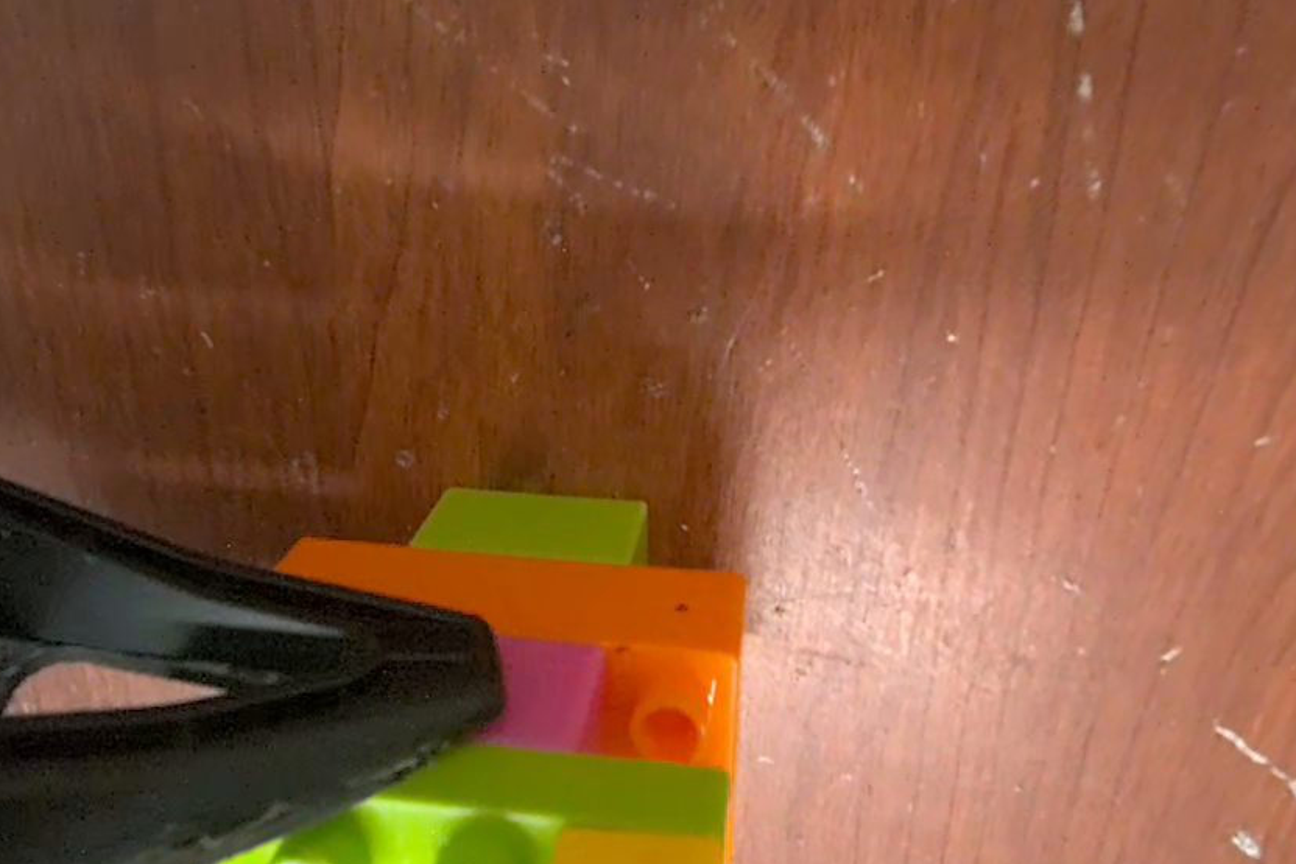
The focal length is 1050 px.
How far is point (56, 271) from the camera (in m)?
0.156
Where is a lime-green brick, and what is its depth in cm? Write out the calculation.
Location: (536, 526)
Endpoints: (427, 518), (645, 534)
Span in the image = √((645 - 427)² + (534 - 518)²) = 219 px
Actual span ≈ 3.2 cm
Depth = focal length · actual span / span in the image = 1050 · 3.2 / 219 = 15.3 cm
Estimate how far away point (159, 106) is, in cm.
14.4
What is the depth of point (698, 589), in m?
0.139
